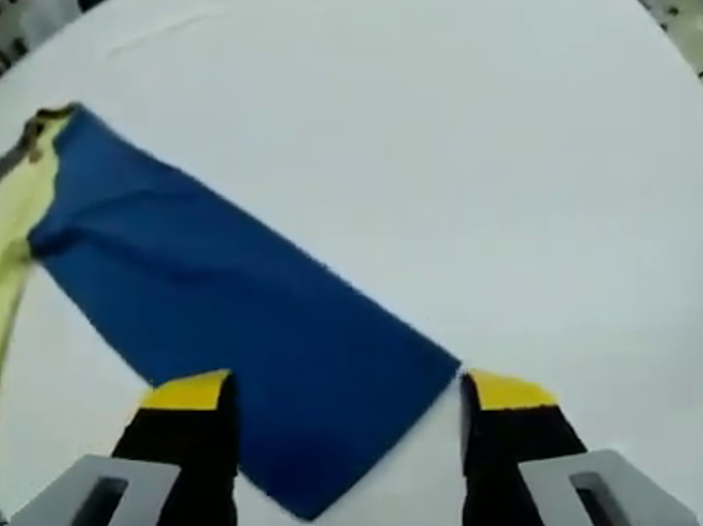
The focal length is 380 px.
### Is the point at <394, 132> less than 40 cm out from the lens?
yes

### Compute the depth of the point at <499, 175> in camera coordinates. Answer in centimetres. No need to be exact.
17 cm from the camera.

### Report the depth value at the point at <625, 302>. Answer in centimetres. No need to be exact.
The point at <625, 302> sits about 12 cm away.

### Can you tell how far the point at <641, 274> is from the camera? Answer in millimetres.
That's 126 mm.

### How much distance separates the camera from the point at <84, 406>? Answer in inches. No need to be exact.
6 in, roughly.

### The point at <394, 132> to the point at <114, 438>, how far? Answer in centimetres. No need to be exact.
Roughly 22 cm in a straight line.

